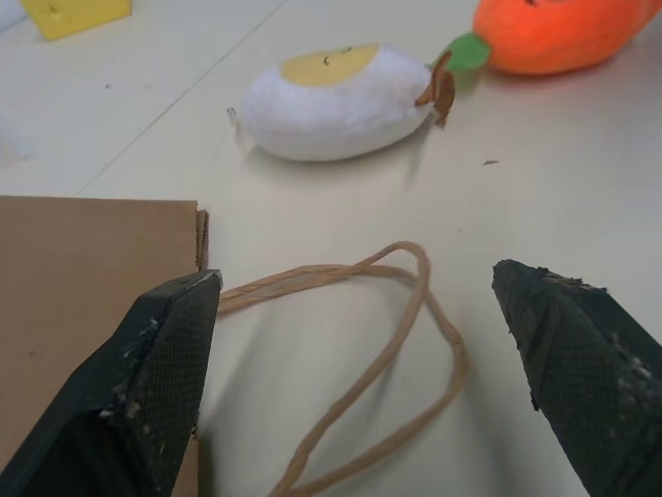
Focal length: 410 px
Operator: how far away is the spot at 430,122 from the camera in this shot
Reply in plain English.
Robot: 8.4 inches.
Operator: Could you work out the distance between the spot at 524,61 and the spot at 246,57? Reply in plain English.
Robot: Estimated: 8.2 inches.
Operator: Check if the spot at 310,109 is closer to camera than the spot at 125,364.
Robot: no
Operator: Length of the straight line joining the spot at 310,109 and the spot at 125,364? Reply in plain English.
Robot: Best guess: 5.8 inches.
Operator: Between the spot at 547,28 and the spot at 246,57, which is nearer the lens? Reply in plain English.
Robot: That would be the spot at 547,28.
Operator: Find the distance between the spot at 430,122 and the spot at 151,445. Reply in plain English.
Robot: Best guess: 7.7 inches.
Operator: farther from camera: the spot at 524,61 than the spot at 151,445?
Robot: yes
